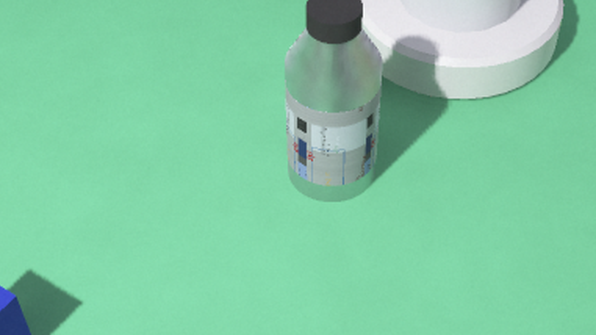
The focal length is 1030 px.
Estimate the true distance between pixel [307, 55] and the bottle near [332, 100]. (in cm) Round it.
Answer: 3
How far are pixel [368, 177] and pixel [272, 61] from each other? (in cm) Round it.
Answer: 13
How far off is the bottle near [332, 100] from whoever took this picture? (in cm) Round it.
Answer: 56
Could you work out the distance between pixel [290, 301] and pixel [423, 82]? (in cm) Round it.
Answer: 18
